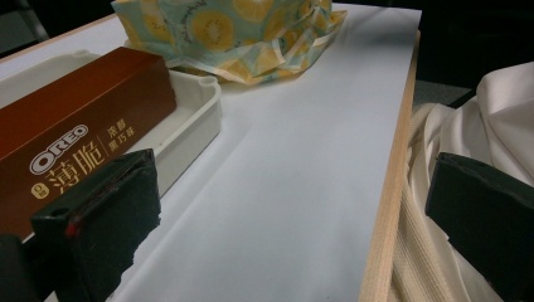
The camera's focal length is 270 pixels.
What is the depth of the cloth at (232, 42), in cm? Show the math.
Actual size ≈ 22.5 cm
Edges: (130, 42), (326, 42)
Size in the image = 326 - 130 = 196 px
Depth = focal length · actual size / size in the image = 270 · 22.5 / 196 = 31.0 cm
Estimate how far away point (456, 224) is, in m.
0.077
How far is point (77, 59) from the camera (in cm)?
28.7
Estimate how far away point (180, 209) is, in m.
0.188
